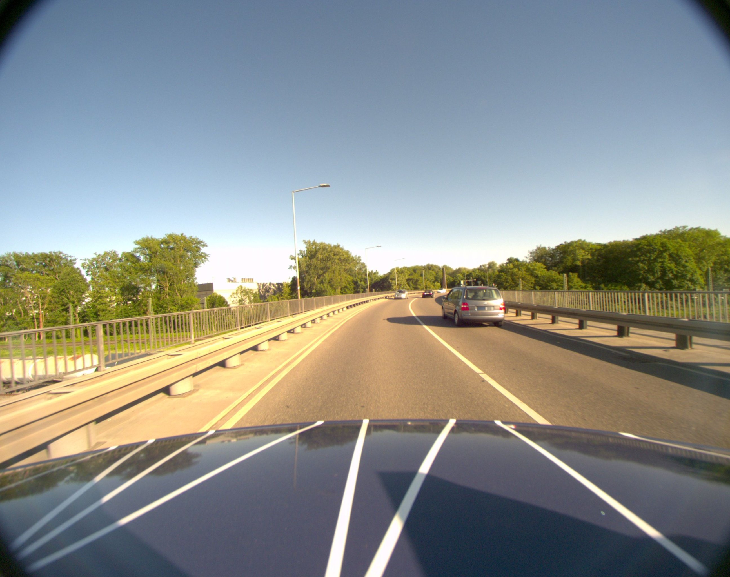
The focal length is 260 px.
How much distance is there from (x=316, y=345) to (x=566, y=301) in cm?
1253

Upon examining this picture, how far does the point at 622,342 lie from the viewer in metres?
6.59

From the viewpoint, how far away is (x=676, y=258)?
7267 cm

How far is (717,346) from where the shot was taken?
4572 mm

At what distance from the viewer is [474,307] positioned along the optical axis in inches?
332

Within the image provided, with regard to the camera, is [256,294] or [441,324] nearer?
[441,324]

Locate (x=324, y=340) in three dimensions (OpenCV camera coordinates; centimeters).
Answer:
(-140, 166, 865)

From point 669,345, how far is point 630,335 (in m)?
1.34

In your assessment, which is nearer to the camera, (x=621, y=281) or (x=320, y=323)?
(x=320, y=323)

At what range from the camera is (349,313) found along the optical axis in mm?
16769

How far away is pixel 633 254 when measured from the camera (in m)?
76.1

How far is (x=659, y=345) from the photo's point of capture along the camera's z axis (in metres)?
6.11

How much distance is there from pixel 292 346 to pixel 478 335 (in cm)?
609

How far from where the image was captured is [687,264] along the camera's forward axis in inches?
2802

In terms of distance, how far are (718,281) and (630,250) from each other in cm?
2628

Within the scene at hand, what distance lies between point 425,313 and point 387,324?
5.77m

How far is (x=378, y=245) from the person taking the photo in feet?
139

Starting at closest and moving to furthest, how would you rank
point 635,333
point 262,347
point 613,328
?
1. point 262,347
2. point 635,333
3. point 613,328

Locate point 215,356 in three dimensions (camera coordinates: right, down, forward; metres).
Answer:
(-2.34, 1.02, 3.99)

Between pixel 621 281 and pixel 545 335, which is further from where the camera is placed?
pixel 621 281

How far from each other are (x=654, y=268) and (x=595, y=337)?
321ft

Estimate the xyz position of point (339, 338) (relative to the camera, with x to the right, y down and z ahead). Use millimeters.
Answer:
(-951, 1643, 8977)

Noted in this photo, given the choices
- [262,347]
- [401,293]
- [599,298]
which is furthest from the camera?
[401,293]
